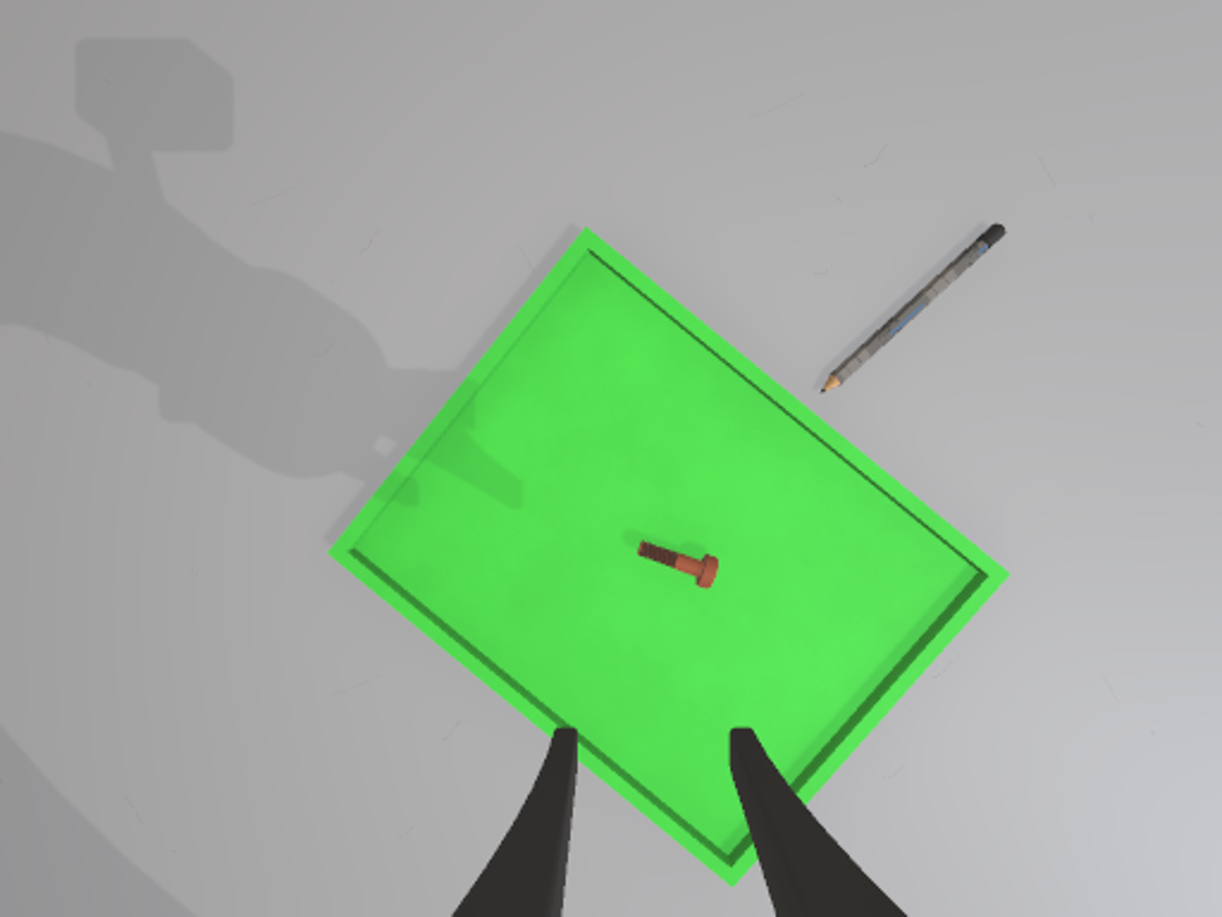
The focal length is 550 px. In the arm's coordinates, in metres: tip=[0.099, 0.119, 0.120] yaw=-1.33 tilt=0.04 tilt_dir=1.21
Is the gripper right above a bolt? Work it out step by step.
Bolt: pixel (683, 562)
Going straight down, the gripper lands at: (644, 609)
Error right in the picture: about 0.018 m
Error up in the picture: about 0.026 m
Picture right, in the arm's axes = (cos(yaw), sin(yaw)) = (cos(-1.33), sin(-1.33)) = (0.238, -0.971)
Picture up, in the arm's axes = (-sin(yaw), cos(yaw)) = (0.971, 0.238)
Move = error right * picture right + error up * picture up = 0.018 * (0.238, -0.971) + 0.026 * (0.971, 0.238) = (0.030, -0.011) m
Target = tip + move = (0.099, 0.119) + (0.030, -0.011) = (0.129, 0.108) m
Distance to move = sqrt(0.030^2 + (-0.011)^2) = 0.032 m
Lined up (within 0.02 m)? 0.032 >= 0.02, so no
